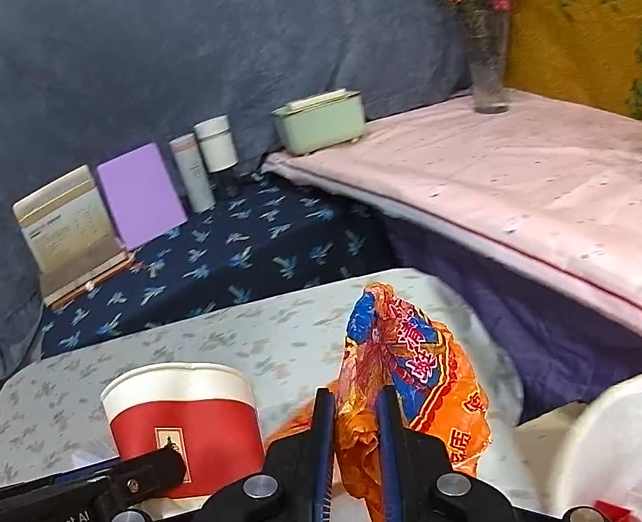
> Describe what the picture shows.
A black gripper holds a crumpled orange snack wrapper above a table with a red and white paper cup, with boxes and bottles on cloth-covered surfaces behind.
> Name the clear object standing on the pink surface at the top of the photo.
A glass vase with flowers
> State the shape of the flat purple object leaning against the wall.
The purple object is rectangular.
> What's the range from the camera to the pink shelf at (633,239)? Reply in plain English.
About 40.3 cm from the camera.
